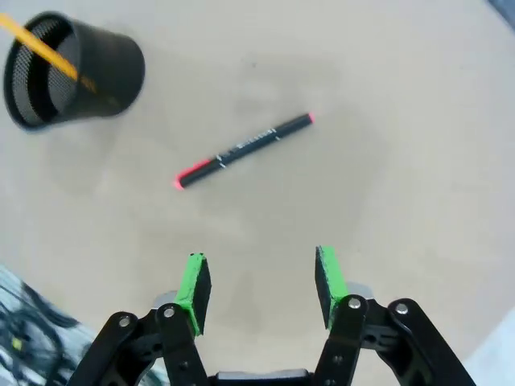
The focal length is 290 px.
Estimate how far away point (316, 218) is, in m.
0.264
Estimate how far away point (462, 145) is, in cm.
23.2
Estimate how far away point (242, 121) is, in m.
0.239
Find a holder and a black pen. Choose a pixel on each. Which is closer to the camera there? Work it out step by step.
Holder: at (113, 71), depth ~ 18.0 cm
Black pen: at (243, 149), depth ~ 23.9 cm
Depths: 18.0 < 23.9
Closer to the camera: holder
